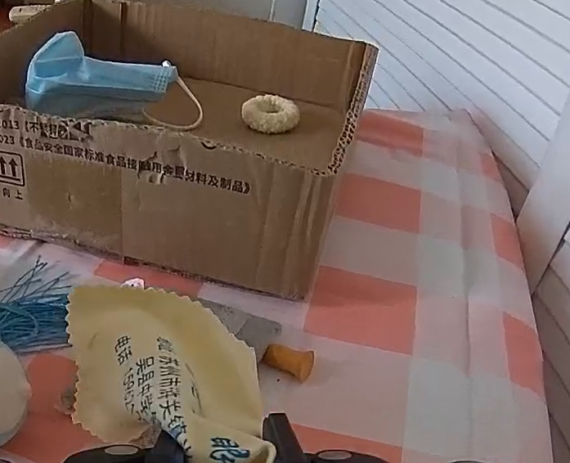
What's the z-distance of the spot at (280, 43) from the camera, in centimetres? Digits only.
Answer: 48.8
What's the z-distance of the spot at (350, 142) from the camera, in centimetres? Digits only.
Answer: 30.8
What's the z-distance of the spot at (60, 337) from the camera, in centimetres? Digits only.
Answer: 26.7
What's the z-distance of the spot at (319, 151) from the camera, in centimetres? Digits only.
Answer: 42.4
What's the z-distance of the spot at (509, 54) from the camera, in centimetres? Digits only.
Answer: 52.6
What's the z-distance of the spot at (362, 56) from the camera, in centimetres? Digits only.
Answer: 48.3
